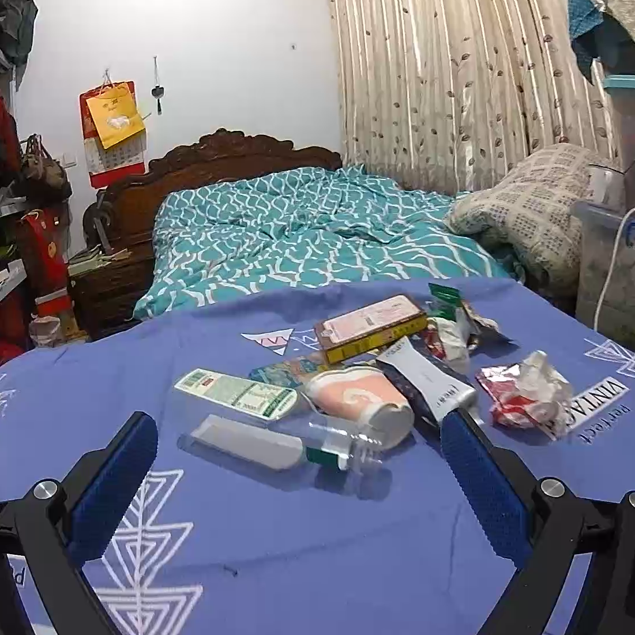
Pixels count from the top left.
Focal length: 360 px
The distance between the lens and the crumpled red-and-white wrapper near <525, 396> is 27 cm.
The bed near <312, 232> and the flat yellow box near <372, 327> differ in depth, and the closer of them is the flat yellow box.
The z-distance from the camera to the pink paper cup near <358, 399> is 30 cm.
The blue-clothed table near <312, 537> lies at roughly 22 cm from the camera.
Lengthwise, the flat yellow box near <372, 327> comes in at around 12 cm.
